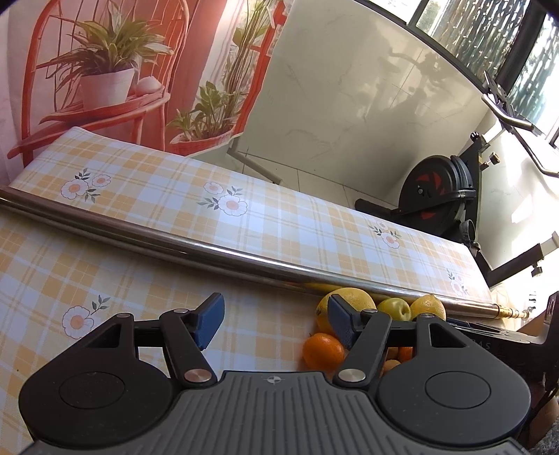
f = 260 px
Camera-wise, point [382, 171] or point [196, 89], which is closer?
Point [196, 89] is the nearer one.
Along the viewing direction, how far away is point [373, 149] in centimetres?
The camera is 134.0 cm from point [373, 149].
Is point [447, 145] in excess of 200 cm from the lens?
No.
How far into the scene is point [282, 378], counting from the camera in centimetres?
It's about 6.0 cm away.
